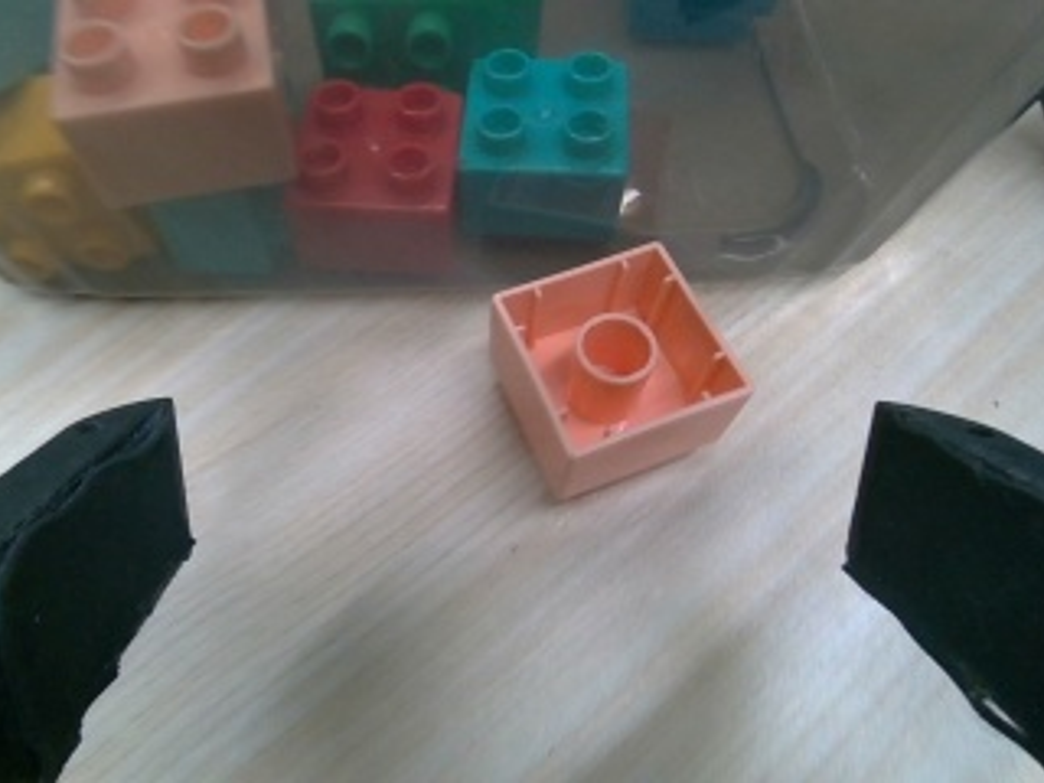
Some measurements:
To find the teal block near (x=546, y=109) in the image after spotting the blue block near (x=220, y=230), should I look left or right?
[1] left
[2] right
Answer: [2] right
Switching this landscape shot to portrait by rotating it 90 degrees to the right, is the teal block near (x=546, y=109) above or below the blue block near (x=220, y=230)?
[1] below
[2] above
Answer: [1] below
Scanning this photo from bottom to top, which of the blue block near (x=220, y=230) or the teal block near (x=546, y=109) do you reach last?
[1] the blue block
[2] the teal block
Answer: [2] the teal block
